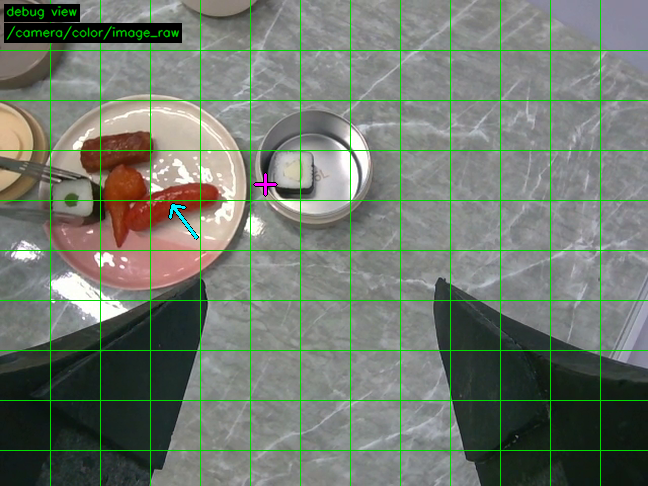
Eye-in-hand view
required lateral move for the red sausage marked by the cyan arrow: left
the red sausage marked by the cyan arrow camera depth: 0.393 m
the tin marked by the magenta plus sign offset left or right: 0.060 m to the left
